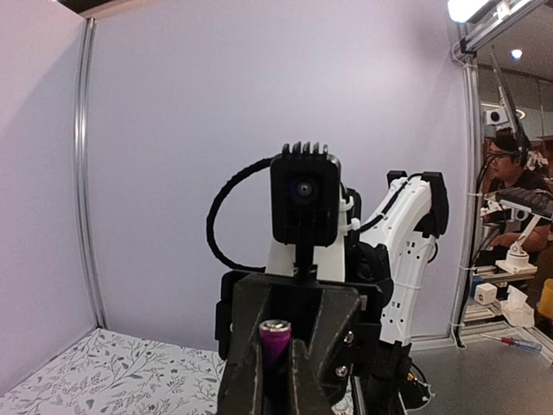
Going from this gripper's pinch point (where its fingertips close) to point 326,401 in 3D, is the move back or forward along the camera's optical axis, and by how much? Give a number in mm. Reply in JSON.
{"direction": "back", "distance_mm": 35}

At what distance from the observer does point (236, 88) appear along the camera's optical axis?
654 mm

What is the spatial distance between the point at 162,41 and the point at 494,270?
1498 millimetres

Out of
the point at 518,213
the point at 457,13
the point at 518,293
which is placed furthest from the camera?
the point at 518,293

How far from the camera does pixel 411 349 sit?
0.613 meters

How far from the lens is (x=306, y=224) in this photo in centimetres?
15.6

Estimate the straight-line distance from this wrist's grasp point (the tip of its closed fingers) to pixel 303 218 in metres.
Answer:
0.077

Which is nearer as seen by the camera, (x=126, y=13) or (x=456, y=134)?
(x=456, y=134)

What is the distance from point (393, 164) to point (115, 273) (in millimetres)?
793

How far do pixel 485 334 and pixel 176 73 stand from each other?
3.524 feet

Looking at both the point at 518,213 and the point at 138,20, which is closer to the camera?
the point at 518,213

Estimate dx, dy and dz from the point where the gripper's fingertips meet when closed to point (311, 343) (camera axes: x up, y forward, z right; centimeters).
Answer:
(-0.9, 2.4, 1.6)

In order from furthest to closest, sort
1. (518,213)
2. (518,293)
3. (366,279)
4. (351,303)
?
(518,293) > (518,213) > (366,279) > (351,303)

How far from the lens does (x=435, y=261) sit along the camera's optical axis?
0.638 metres

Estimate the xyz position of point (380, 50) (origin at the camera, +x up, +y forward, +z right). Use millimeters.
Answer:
(360, 601, 251)

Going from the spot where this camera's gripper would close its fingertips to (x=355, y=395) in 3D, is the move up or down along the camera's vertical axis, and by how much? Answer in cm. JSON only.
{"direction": "down", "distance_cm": 34.1}

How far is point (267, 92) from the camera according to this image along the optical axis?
64.7 cm

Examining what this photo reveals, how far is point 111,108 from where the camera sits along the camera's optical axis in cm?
70.0

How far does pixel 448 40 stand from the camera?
571 mm

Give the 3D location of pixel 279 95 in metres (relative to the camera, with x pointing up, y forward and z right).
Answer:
(0.247, 0.644, 0.012)

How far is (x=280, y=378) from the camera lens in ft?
0.272

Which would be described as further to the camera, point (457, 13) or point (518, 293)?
point (518, 293)

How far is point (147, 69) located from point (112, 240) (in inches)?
18.78

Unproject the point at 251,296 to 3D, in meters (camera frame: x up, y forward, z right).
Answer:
(-0.048, 0.149, -0.012)

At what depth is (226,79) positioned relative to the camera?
654 millimetres

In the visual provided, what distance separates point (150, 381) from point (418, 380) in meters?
0.568

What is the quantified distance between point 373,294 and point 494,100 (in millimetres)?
667
